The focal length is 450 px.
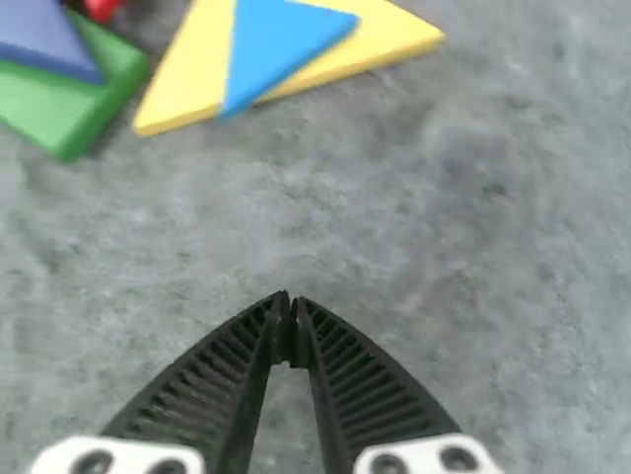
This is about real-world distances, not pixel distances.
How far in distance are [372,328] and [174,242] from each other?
0.06 metres

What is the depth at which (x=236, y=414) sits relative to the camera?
8.5 cm

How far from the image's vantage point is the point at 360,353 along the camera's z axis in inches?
4.07

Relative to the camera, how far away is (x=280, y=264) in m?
0.13

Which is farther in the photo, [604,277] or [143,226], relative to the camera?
[604,277]

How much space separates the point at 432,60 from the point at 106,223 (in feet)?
0.36

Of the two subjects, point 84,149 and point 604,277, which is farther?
point 604,277

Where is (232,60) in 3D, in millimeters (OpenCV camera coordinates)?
(-21, -47, 123)

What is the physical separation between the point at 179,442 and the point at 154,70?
3.88 inches

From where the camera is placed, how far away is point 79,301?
122 millimetres

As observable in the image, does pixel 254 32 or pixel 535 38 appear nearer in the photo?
pixel 254 32

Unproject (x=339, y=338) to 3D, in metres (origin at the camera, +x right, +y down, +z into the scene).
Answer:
(0.007, 0.026, 0.109)

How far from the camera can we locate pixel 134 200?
0.12 m

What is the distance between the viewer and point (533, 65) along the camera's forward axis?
148 mm

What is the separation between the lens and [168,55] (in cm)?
12.3

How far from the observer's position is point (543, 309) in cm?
14.5

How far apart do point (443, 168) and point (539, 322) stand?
0.192 ft

